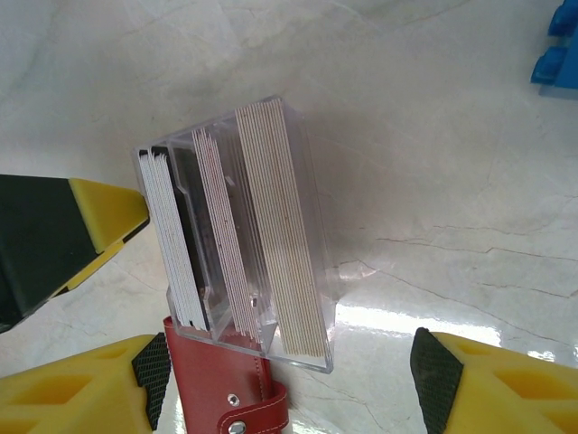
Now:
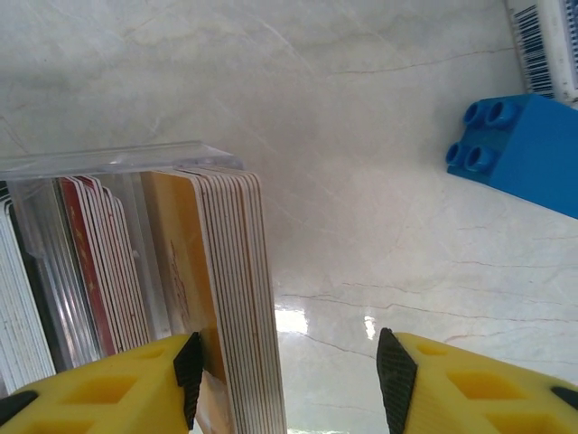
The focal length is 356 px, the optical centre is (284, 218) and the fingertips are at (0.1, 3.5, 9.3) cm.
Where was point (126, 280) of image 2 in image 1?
[223, 195]
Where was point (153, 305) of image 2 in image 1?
[245, 215]
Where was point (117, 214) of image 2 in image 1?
[215, 150]
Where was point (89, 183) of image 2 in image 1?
[199, 131]
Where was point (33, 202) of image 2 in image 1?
[183, 156]
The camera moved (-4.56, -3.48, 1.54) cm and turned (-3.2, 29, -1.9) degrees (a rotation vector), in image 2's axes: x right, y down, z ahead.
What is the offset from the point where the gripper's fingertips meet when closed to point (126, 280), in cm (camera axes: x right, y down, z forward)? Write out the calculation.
Match in image 1: (223, 195)
Lens distortion: small
Without the rotation = (223, 195) rotated by (3.2, -29, 1.9) degrees = (-1, 160)
Disparity in x = -1 - 126 = -127 px
Pixels from centre = -1 - 284 = -285 px
Depth = (focal length * move right - pixels from centre * move ahead) / disparity = (356 * (-4.56) - (-285) * 1.54) / (-127) = (-1623.36 - (-438.9)) / (-127) = -1184.46 / (-127) = 9.3 cm
Right of the camera = (x - centre x) * depth / focal length = (126 - 284) * 9.3 / 356 = -4.1 cm
Down from the camera = (y - centre y) * depth / focal length = (280 - 218) * 9.3 / 356 = 1.6 cm
Offset = (right, down, depth) - fingertips = (-4.1, 1.6, 9.3) - (0.1, 3.5, 9.3) = (-4.2, -1.9, 0.0) cm
Would the fingertips close on that exact spot? maybe
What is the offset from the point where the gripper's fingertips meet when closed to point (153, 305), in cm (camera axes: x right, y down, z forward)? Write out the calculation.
Match in image 1: (245, 215)
Lens distortion: small
Without the rotation = (245, 215) rotated by (3.2, -29, 1.9) degrees = (33, 187)
Disparity in x = 33 - 153 = -120 px
Pixels from centre = 33 - 284 = -251 px
Depth = (focal length * move right - pixels from centre * move ahead) / disparity = (356 * (-4.56) - (-251) * 1.54) / (-120) = (-1623.36 - (-386.54)) / (-120) = -1236.82 / (-120) = 10.3 cm
Right of the camera = (x - centre x) * depth / focal length = (153 - 284) * 10.3 / 356 = -3.8 cm
Down from the camera = (y - centre y) * depth / focal length = (305 - 218) * 10.3 / 356 = 2.5 cm
Offset = (right, down, depth) - fingertips = (-3.8, 2.5, 10.3) - (0.1, 3.5, 9.3) = (-3.9, -1.0, 1.0) cm
Would the fingertips close on that exact spot? maybe
